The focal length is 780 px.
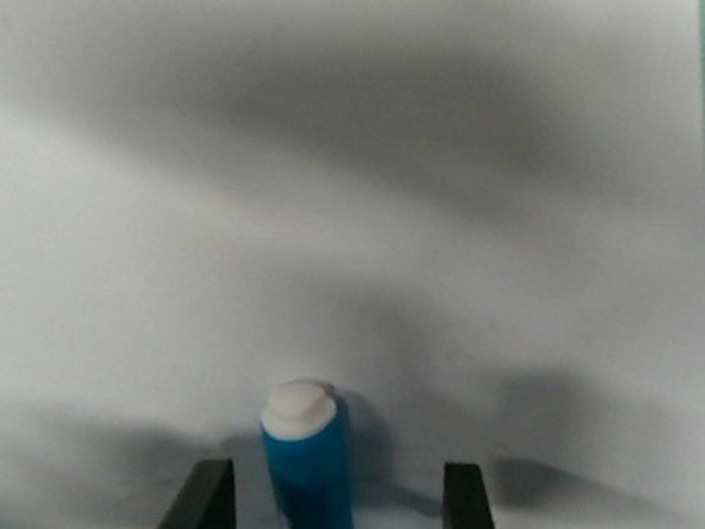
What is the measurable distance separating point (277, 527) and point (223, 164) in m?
0.08

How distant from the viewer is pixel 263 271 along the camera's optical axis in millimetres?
158

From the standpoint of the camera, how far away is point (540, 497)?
0.17m

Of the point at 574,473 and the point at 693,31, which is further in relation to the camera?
the point at 574,473

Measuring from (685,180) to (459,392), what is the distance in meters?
0.06

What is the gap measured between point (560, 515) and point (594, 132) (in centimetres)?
8.5

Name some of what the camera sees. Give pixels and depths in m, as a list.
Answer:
- blue marker [316, 525]: 0.160 m

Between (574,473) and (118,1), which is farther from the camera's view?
(574,473)

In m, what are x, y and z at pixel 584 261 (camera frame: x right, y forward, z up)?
(0.046, 0.152, 0.001)

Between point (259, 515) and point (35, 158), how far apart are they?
9.0 cm

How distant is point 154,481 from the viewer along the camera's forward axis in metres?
0.18

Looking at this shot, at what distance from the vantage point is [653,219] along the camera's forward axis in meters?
0.15

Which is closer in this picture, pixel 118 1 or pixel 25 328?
pixel 118 1

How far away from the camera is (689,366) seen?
0.518 ft

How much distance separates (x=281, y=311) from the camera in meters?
0.16

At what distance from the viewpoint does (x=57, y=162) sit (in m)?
0.15

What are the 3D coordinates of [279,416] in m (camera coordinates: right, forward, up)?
(-0.014, 0.158, -0.030)

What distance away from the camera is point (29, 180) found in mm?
156
